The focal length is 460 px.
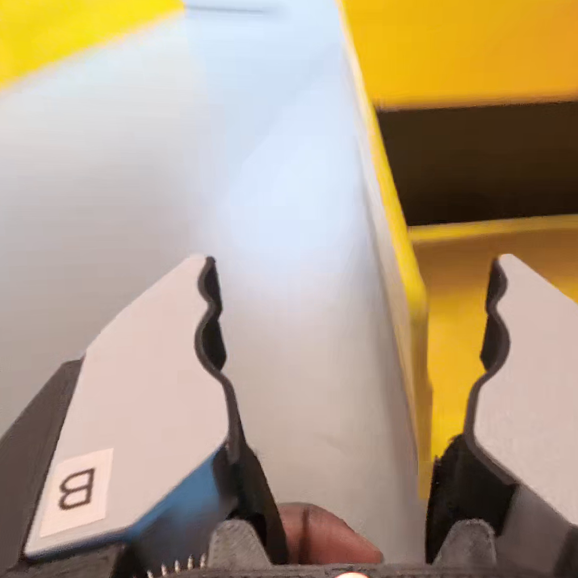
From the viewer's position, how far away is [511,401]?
0.073 meters

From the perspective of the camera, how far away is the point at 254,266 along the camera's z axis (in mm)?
257

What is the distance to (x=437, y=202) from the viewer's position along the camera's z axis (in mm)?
239

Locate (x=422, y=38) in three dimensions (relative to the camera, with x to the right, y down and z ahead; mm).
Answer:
(93, -171, 300)

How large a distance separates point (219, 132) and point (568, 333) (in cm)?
33.2

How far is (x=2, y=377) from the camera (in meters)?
0.228

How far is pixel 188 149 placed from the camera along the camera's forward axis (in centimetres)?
35.6

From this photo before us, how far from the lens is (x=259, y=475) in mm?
175

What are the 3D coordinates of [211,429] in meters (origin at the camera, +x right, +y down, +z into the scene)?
(-0.011, 0.023, 0.076)

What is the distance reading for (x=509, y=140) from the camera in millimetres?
207

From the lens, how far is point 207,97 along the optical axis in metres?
0.417

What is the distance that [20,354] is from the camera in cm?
23.6

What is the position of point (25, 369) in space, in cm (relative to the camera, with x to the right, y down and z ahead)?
(-11.6, 3.6, 22.9)
